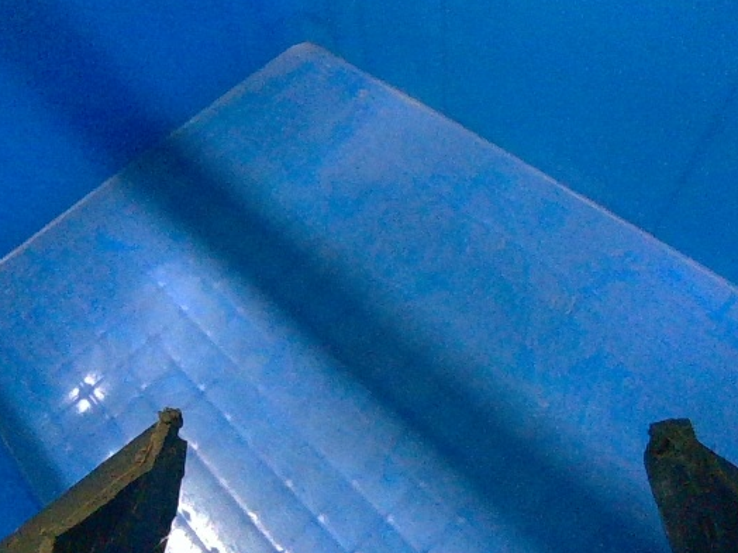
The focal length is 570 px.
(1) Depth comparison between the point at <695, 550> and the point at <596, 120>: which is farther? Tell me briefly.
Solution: I think the point at <596, 120>.
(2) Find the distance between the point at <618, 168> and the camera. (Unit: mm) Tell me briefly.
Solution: It's 265 millimetres away.
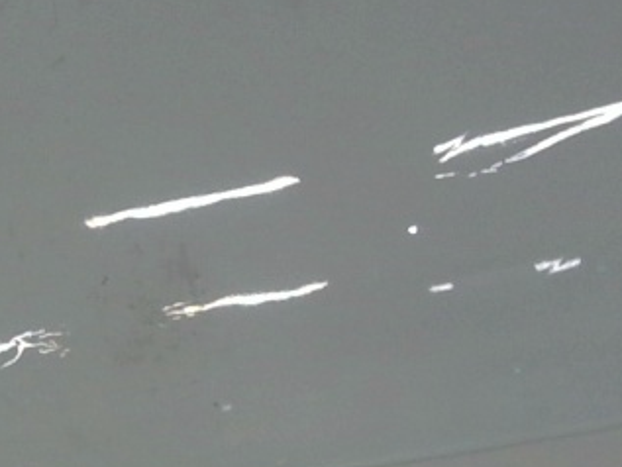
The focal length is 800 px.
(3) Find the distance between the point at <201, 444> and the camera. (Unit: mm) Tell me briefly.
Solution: It's 638 millimetres away.
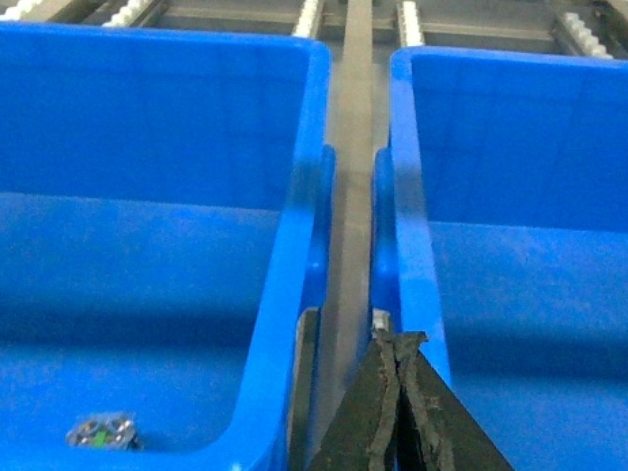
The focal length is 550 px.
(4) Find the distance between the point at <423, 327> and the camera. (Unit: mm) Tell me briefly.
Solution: It's 198 millimetres away.
